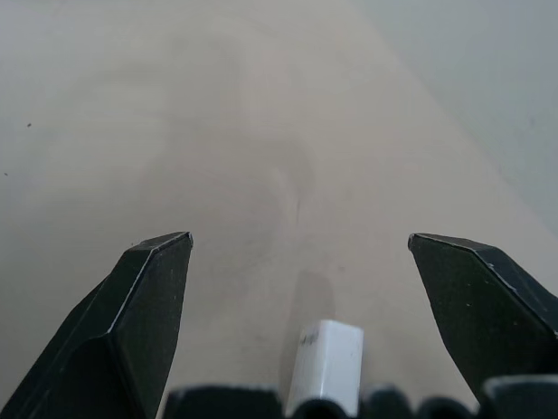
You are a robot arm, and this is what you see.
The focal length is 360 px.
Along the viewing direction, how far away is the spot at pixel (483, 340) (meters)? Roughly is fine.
~0.07 m
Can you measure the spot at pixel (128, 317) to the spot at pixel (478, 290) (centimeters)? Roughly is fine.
~7 cm
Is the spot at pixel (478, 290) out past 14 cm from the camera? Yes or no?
No
